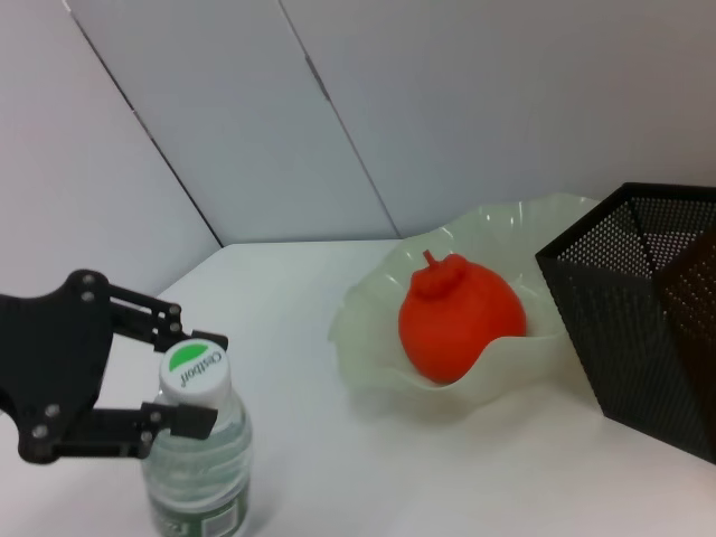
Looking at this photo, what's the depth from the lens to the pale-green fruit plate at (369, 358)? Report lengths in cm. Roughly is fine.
48
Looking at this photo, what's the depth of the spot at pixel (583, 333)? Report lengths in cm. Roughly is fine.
35
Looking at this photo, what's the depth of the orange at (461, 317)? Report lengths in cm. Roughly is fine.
45
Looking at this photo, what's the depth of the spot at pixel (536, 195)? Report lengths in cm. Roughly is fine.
60
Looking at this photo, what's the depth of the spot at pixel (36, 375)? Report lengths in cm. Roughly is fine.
29
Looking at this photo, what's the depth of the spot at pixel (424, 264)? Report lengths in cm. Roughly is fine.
56
